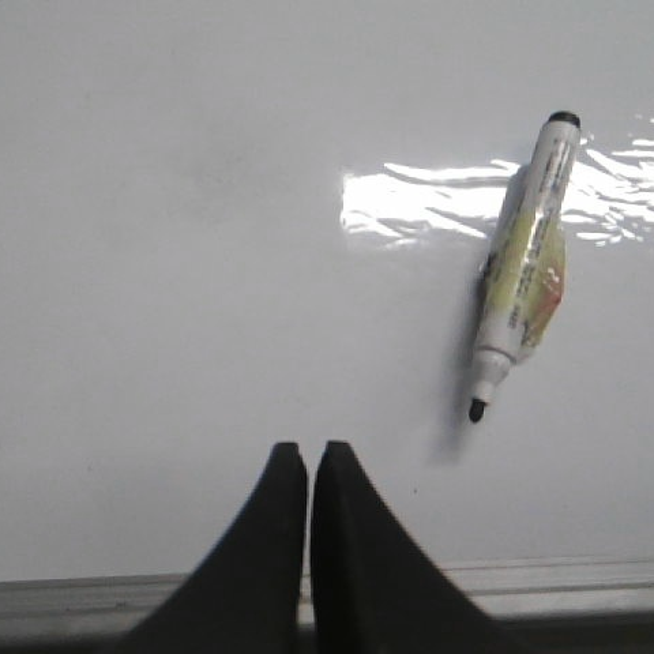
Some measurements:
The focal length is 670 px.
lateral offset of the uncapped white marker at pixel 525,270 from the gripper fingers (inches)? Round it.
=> From here, 3 inches right.
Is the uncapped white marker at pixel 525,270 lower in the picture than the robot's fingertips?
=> No.
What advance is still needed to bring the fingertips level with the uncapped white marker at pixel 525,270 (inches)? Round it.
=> Close to 5 inches.
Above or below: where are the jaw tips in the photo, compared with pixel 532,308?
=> In the photo, the jaw tips are below pixel 532,308.
